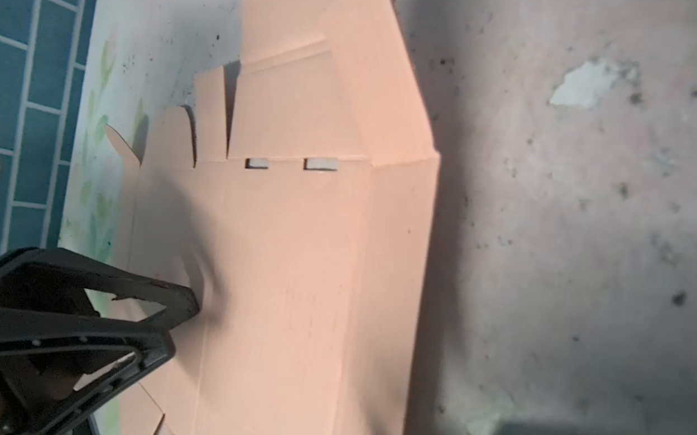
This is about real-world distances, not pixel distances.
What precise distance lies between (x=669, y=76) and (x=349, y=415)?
12.0 cm

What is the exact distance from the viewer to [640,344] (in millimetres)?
74

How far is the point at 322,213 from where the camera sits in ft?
0.475

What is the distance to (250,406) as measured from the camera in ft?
0.540

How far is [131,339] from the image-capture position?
16.8 centimetres

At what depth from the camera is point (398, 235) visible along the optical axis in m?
0.114

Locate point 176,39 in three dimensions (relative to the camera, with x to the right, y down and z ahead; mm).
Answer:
(-120, -116, 280)

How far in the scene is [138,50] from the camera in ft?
1.126

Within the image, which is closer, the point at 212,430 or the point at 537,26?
the point at 537,26

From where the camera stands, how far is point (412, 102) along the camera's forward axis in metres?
0.105

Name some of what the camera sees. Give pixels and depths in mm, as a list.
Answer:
- cardboard (315, 272): 144 mm

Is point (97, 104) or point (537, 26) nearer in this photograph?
point (537, 26)

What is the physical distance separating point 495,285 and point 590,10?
0.065 metres

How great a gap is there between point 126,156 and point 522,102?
1.074 ft

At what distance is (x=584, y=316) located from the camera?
8.1 cm

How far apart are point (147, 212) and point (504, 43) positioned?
26.6 centimetres

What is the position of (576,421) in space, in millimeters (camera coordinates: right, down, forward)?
(51, 43, 79)

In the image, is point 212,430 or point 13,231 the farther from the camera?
point 13,231
